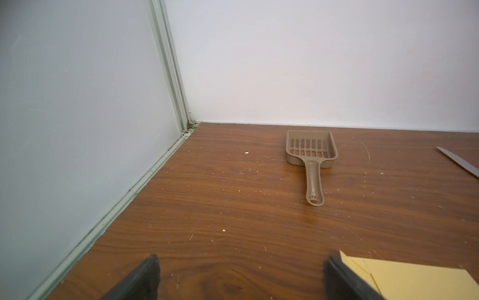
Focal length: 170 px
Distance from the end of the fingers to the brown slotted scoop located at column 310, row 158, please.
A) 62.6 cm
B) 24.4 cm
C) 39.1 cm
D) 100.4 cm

B)

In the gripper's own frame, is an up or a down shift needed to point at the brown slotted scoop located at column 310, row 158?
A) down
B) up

A)

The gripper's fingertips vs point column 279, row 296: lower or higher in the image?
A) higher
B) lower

A)

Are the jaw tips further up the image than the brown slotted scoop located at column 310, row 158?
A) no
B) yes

A)

